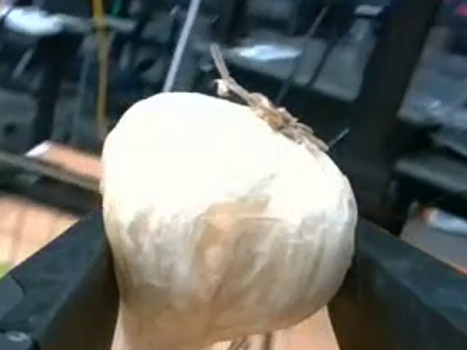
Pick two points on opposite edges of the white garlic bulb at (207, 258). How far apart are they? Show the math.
Real span ≈ 3.8 cm
Opposite edges: (114, 262), (350, 254)
Span in pixels = √((350 − 114)² + (262 − 254)²) = 236 px
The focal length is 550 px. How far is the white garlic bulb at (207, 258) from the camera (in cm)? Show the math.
Depth = focal length × real span ÷ span in pixels = 550 × 3.8 ÷ 236 = 8.9 cm
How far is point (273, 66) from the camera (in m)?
1.010
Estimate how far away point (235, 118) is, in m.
0.092
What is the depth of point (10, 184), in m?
0.637
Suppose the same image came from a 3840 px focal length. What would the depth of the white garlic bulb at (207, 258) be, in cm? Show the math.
Depth = focal length × real span ÷ span in pixels = 3840 × 3.8 ÷ 236 = 61.8 cm
